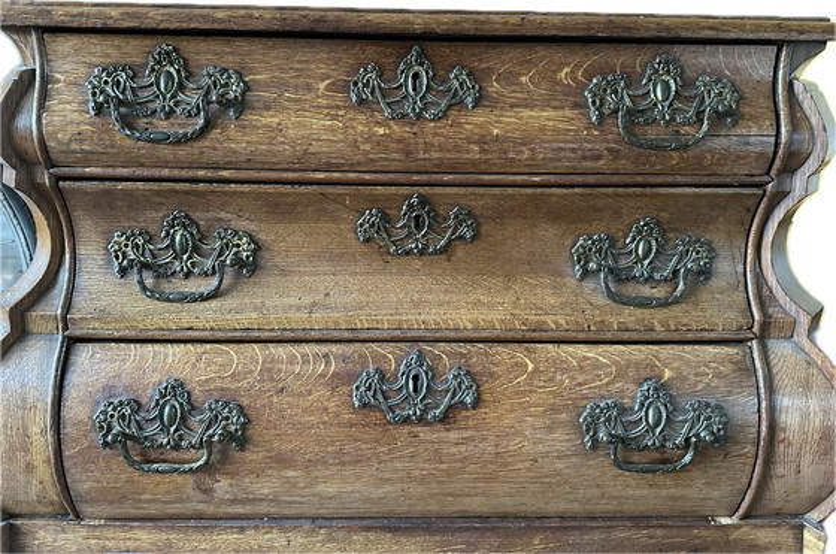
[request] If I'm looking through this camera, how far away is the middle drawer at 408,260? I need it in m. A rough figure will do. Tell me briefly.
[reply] 1.3 m.
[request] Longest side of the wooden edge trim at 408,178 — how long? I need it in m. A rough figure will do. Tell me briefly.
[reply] Probably 0.8 m.
